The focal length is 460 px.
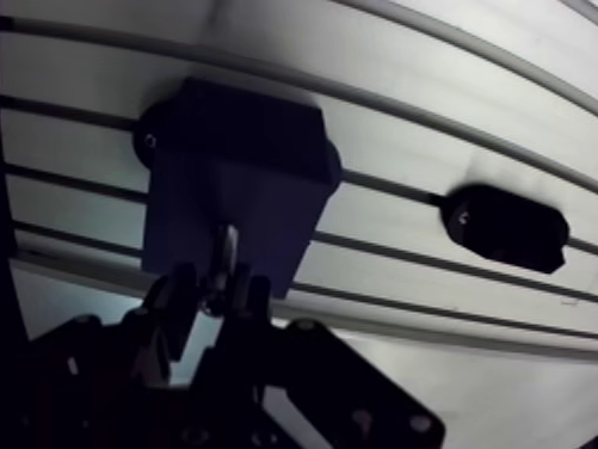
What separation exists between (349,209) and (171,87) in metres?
0.13

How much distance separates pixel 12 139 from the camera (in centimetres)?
24.1

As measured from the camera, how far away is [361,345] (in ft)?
1.19

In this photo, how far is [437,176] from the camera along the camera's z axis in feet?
0.88

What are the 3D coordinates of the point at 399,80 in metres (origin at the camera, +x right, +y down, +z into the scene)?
(0.052, -0.075, 0.228)

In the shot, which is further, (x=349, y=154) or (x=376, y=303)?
(x=376, y=303)

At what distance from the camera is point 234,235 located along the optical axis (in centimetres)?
19.5

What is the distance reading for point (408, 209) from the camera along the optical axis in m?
0.28

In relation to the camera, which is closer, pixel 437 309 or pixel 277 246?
pixel 277 246

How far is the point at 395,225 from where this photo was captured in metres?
0.29

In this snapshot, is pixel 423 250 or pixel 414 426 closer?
pixel 414 426

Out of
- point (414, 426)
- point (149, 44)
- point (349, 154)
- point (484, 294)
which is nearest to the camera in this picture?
point (414, 426)

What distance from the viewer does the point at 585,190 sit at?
0.28 metres

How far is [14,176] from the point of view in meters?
0.26

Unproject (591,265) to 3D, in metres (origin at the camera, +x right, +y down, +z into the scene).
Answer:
(0.244, 0.033, 0.324)

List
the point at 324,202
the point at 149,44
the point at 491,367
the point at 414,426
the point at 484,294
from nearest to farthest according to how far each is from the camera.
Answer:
the point at 414,426 < the point at 324,202 < the point at 149,44 < the point at 484,294 < the point at 491,367

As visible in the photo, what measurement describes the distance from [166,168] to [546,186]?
238 mm

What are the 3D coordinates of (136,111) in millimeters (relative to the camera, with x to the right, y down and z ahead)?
(-89, -63, 236)

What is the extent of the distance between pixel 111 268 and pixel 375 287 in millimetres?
195

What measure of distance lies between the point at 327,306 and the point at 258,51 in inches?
7.92

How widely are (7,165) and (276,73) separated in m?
0.19

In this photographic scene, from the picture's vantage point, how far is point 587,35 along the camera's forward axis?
20.4cm
